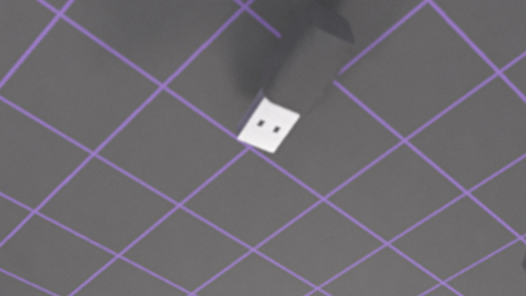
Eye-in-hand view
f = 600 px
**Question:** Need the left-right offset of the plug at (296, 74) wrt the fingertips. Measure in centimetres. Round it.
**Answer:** Right: 2cm.

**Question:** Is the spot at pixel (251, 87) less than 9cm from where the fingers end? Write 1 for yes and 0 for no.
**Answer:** 1

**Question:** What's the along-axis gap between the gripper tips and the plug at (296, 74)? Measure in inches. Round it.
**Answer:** About 1in.

